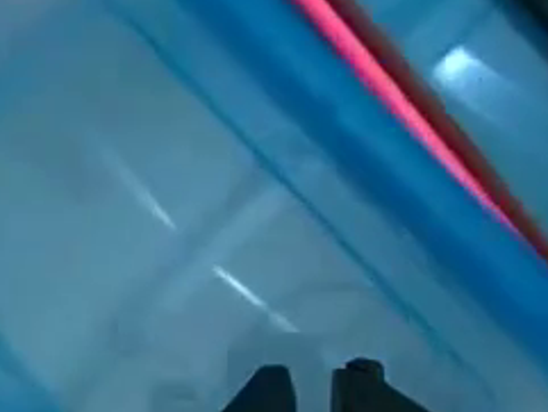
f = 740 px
Operator: how far is it the spot at <294, 262> to the spot at <462, 385>
Report lengths in m. Format: JSON
Robot: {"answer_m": 0.063}
Operator: From this vantage point, how far off is the spot at <17, 42>? Report lengths in m. Format: JSON
Robot: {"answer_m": 0.240}
Operator: Along the viewing direction, how far away is the spot at <283, 292>? Report lengths in m. Format: JSON
Robot: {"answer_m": 0.228}
Operator: Find the distance between the spot at <137, 312> and the camera. Report lengths in m. Format: JSON
Robot: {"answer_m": 0.221}
Operator: What's the depth of the spot at <414, 37> in this frame? Report lengths in m. Format: JSON
Robot: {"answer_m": 0.255}
